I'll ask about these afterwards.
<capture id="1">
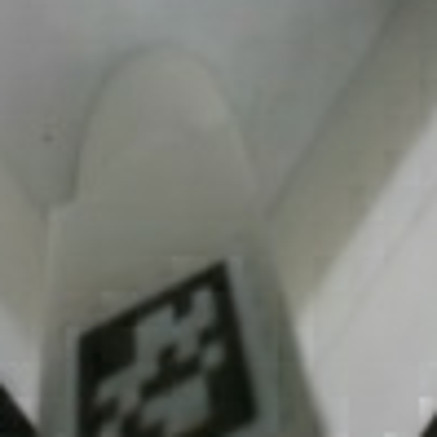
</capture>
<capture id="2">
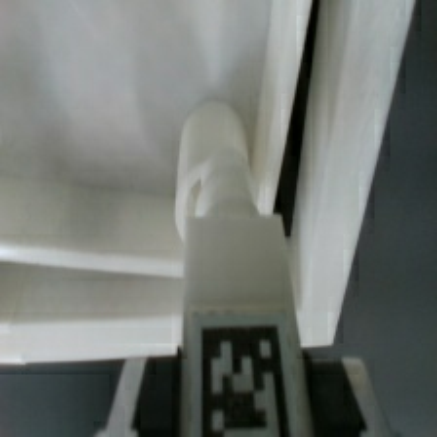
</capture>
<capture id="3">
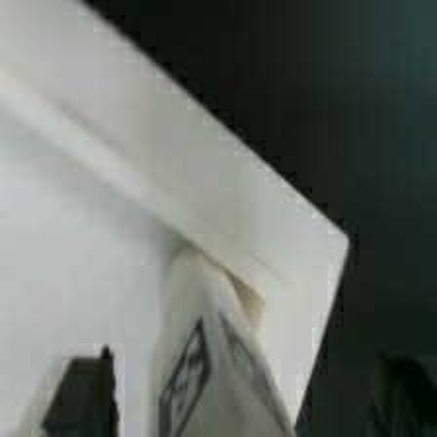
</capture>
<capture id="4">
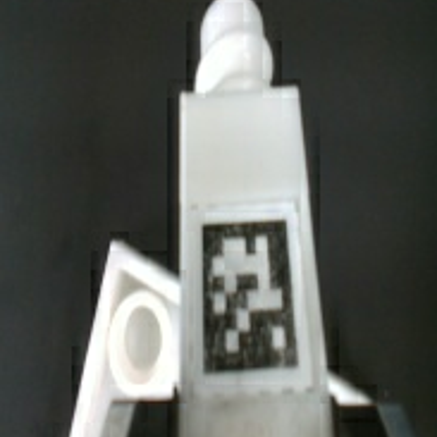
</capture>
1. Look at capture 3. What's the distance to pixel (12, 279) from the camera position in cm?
12.9
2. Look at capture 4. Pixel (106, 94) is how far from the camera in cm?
24.3
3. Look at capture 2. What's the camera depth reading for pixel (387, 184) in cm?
16.8
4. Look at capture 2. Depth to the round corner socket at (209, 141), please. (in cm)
13.1
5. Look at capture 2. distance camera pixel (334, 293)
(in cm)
15.7
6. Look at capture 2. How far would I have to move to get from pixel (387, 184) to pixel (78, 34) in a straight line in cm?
15.7
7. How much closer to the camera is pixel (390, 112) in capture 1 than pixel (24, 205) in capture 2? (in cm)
2.7
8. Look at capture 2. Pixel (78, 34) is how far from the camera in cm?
12.6
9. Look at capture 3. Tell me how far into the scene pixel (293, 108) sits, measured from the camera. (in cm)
14.4
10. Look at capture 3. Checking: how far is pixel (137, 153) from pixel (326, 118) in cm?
9.0
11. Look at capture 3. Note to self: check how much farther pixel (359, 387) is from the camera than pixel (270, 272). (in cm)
5.0
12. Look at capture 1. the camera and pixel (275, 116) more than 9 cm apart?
Yep.
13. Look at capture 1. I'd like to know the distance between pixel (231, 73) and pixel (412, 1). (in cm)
3.6
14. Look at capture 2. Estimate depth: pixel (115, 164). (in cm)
15.3
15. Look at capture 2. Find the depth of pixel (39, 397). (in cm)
24.3
